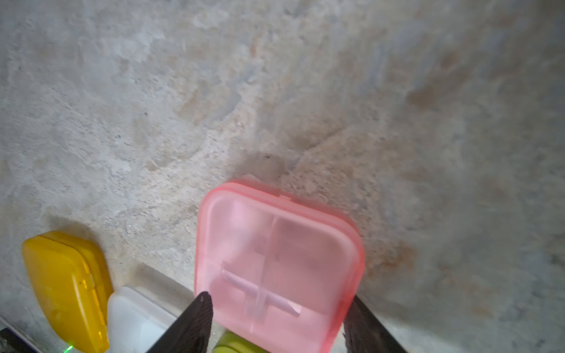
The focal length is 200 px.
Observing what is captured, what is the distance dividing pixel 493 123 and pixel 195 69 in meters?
0.118

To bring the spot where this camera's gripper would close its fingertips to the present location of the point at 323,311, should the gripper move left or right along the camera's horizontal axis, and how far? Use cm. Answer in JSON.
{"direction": "right", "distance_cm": 2.1}

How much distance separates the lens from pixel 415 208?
0.079 metres

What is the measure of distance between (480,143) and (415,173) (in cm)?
2.0

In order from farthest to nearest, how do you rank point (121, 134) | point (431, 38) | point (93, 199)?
point (93, 199)
point (121, 134)
point (431, 38)

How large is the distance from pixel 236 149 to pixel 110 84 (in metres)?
0.086

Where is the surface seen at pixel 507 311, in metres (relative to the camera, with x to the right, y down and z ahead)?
(0.091, 0.045, 0.077)

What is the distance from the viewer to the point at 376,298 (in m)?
0.094

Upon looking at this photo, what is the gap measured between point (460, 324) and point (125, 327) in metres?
0.198

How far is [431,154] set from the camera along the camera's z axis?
0.238ft

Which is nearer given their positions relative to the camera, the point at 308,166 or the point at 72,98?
the point at 308,166

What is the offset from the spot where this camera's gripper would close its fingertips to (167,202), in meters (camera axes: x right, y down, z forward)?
(-0.066, -0.042, 0.028)

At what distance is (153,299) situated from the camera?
13.8 centimetres

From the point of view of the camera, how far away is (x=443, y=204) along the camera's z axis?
75 mm

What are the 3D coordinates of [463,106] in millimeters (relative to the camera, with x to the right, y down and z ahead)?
(64, -25, 67)

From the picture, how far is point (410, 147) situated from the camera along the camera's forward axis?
7.4 centimetres

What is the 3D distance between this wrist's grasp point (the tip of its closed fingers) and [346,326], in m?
0.034

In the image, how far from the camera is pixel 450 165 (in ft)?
0.235

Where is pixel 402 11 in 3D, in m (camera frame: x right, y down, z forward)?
(0.043, -0.054, 0.066)

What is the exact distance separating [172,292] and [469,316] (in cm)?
16.9

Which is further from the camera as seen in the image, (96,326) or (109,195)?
(96,326)

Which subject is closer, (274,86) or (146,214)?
(274,86)

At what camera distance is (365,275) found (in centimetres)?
9.2

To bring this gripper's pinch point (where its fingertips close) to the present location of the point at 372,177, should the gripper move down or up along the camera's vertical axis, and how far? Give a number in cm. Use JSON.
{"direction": "up", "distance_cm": 5.4}

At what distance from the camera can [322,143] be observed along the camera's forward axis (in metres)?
0.084

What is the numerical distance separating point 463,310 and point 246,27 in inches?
5.61

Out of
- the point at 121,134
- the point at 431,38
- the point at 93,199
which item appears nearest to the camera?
the point at 431,38
